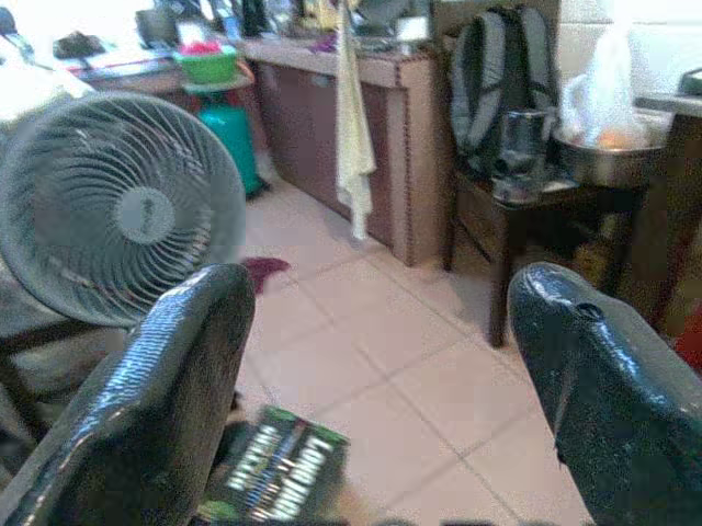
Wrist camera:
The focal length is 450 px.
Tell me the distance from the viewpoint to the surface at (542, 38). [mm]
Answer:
1136 mm
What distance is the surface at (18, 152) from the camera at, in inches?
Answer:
16.2 in
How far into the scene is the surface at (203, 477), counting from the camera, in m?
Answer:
0.076 m
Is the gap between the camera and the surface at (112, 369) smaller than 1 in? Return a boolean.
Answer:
False
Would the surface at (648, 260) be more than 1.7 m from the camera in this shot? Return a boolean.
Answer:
False
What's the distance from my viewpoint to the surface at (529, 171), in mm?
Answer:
947 mm
